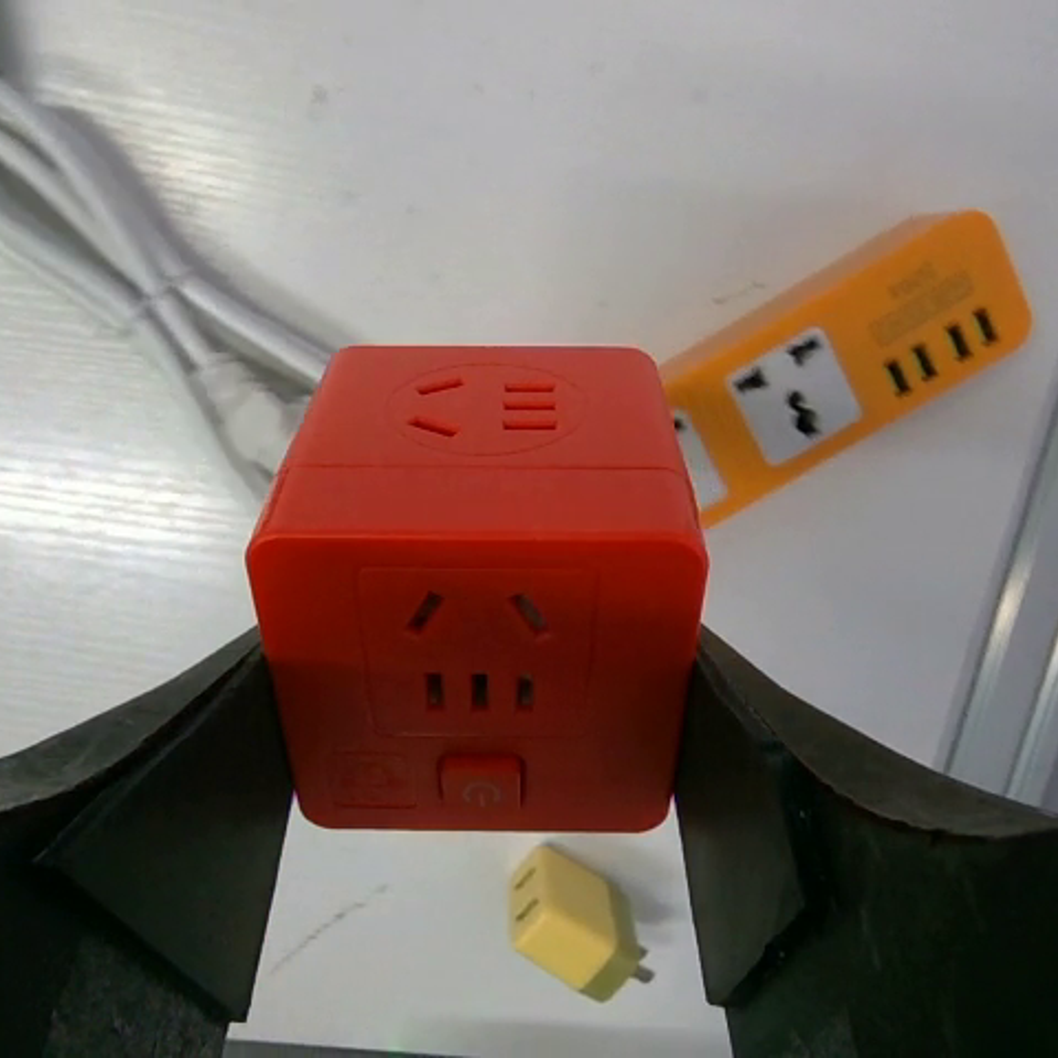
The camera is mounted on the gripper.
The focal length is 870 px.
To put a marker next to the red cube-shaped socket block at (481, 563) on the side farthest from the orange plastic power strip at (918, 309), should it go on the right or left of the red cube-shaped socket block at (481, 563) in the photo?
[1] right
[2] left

[2] left

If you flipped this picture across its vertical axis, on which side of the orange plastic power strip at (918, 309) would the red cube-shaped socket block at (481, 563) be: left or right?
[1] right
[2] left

[1] right

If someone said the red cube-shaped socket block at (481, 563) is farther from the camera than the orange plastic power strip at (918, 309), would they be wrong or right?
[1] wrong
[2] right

[1] wrong

